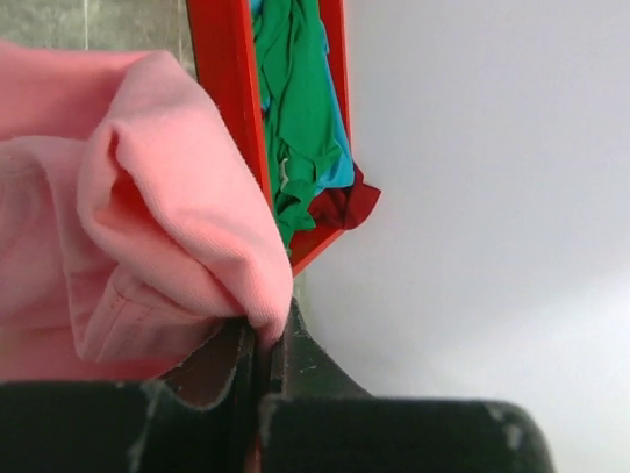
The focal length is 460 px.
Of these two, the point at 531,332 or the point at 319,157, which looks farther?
the point at 531,332

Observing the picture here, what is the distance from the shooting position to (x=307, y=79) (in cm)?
58.8

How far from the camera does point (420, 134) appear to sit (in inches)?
27.20

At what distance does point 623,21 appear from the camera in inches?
22.37

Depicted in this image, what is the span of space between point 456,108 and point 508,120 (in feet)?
0.236

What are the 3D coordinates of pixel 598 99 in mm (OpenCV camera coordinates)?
(361, -175, 600)

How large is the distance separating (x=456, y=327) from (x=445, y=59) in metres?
0.417

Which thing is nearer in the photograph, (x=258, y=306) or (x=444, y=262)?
(x=258, y=306)

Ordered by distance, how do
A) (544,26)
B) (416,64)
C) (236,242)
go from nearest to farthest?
1. (236,242)
2. (544,26)
3. (416,64)

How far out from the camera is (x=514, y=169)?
66.0 centimetres

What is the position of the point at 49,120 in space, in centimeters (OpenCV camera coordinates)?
(-8.3, -3.6, 13.8)

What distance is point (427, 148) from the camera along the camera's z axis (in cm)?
69.3

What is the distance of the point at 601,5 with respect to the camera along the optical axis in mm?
571

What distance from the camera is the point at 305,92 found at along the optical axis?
23.06 inches

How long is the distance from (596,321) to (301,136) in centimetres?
50.6

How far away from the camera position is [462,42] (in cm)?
63.5

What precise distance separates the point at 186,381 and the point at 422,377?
801 mm

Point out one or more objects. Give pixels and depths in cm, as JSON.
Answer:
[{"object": "red bin", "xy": [226, 85], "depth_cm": 46.9}]
